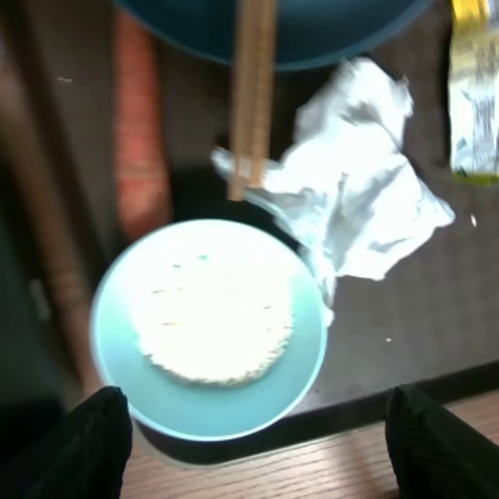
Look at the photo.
On which side of the white tissue, right or left as the camera sees it, should a brace go so it doesn't tip when the gripper pushes it sideways?
a. left
b. right
Answer: b. right
If a left-to-right scan line sweeps across the photo, does it pass the gripper after or before the white tissue?
a. after
b. before
Answer: b. before
